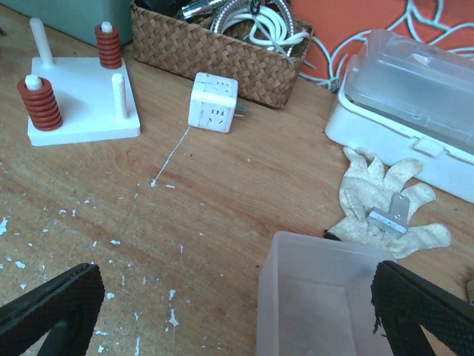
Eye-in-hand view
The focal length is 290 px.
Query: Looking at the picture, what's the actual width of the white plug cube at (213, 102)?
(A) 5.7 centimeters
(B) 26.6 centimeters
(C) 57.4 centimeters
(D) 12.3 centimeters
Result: (A) 5.7 centimeters
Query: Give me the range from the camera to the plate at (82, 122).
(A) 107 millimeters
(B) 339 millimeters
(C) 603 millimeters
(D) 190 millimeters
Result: (B) 339 millimeters
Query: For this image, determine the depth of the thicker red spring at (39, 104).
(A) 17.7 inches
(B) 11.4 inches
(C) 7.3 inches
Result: (B) 11.4 inches
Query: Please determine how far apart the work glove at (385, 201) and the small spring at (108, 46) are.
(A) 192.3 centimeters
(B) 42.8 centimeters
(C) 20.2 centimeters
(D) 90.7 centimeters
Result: (B) 42.8 centimeters
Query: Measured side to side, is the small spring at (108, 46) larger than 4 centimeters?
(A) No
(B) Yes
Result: (A) No
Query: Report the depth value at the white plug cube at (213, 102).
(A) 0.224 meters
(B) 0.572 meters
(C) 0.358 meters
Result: (C) 0.358 meters
